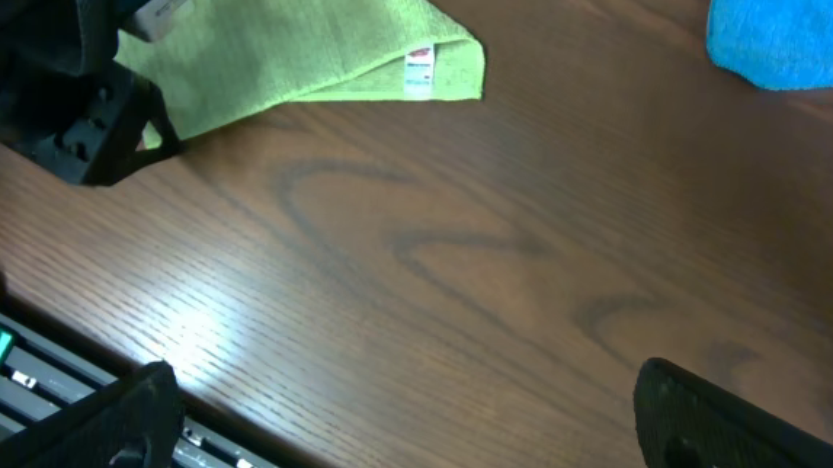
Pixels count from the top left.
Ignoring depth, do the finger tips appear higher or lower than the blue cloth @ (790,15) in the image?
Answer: Lower.
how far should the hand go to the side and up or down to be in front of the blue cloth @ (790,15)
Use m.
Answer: Right 0.288 m, then up 0.069 m.
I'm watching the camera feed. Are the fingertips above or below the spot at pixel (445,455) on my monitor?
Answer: Above.
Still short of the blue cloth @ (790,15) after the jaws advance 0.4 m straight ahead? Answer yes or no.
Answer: No.
